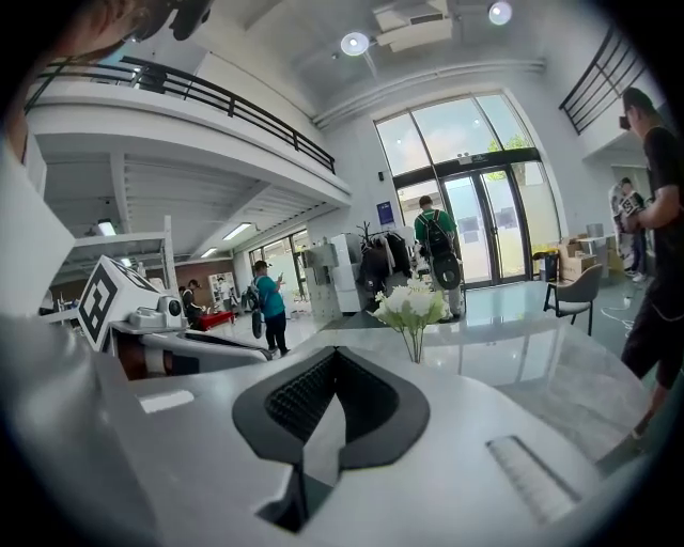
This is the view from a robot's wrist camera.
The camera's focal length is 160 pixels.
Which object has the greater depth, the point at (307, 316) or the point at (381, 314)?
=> The point at (307, 316).
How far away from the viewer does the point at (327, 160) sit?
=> ~3.45m.
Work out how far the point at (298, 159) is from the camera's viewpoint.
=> ~2.15m.
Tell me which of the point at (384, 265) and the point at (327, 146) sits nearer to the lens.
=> The point at (384, 265).
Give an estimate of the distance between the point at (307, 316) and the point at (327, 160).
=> ~3.95m.
